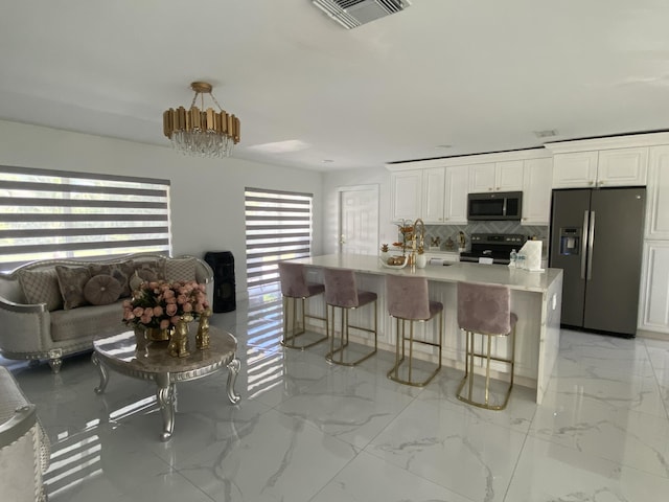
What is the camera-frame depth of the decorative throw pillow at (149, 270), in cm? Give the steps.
Edge pixels: (134, 267), (164, 267)
Actual size parallel to the image plane ≈ 37.8 cm
Apparent size = 164 − 134 = 30 px
Focal length ≈ 360 px
Distance from the camera = focal length × actual size ÷ apparent size = 360 × 37.8 ÷ 30 = 453.6 cm
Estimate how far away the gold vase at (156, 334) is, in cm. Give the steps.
Edge pixels: (145, 334), (170, 335)
Actual size parallel to the image plane ≈ 19.8 cm
Apparent size = √((170 − 145)² + (335 − 334)²) = 25 px
Distance from the camera = focal length × actual size ÷ apparent size = 360 × 19.8 ÷ 25 = 285.1 cm
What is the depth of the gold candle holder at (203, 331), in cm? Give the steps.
Edge pixels: (205, 309), (204, 350)
Actual size parallel to the image plane ≈ 30.7 cm
Apparent size = √((205 − 204)² + (350 − 309)²) = 41 px
Distance from the camera = focal length × actual size ÷ apparent size = 360 × 30.7 ÷ 41 = 269.6 cm
